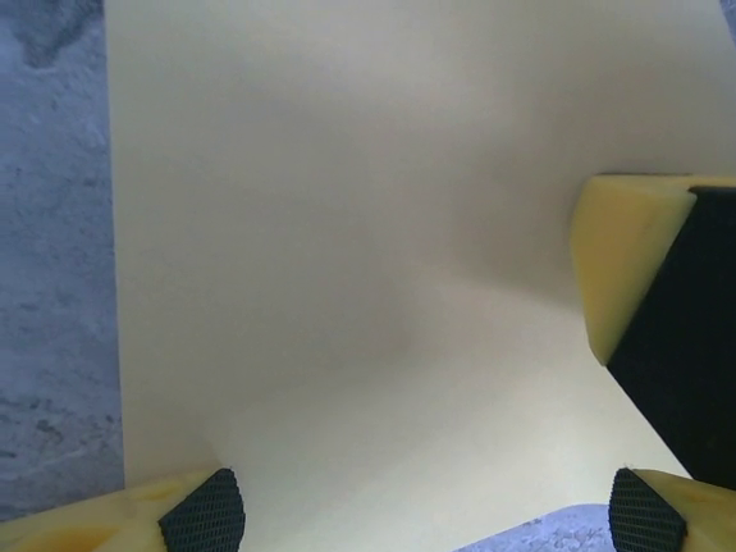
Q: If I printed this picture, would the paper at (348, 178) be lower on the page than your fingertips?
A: no
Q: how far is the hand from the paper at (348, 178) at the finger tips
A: 6cm
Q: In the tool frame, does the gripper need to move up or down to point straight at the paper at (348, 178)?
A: up
